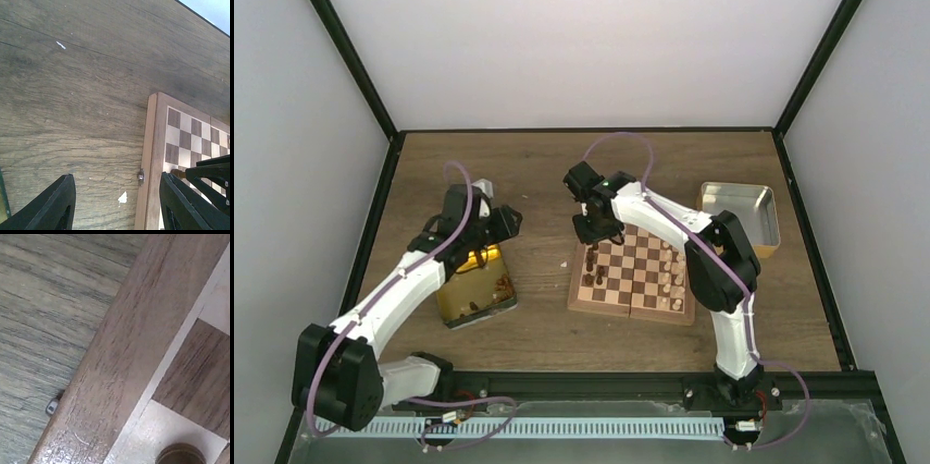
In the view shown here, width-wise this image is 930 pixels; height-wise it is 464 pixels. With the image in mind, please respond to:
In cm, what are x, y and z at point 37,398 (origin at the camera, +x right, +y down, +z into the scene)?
(-3.1, 2.0, 16.3)

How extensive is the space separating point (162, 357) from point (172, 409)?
0.059 ft

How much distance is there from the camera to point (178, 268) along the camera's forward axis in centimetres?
12.2

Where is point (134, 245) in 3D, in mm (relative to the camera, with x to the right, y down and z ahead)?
(7, -38, 148)

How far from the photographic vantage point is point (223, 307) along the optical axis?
0.400 feet

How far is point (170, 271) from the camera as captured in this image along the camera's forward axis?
0.12 m

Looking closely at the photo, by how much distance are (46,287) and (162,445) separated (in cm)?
7.4

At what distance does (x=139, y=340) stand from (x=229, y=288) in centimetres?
3.3

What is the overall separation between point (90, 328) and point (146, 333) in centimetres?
3.4

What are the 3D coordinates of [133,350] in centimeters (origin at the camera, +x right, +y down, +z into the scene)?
(0.6, 0.0, 12.8)

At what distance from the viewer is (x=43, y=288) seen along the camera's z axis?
0.509ft

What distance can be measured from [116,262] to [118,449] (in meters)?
0.07

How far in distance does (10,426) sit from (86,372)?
54 mm

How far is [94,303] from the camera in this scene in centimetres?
15.3

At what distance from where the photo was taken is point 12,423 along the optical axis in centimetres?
16.6

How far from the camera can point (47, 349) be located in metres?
0.16

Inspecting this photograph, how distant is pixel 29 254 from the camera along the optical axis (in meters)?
0.15

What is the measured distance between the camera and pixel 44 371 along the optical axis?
0.16m
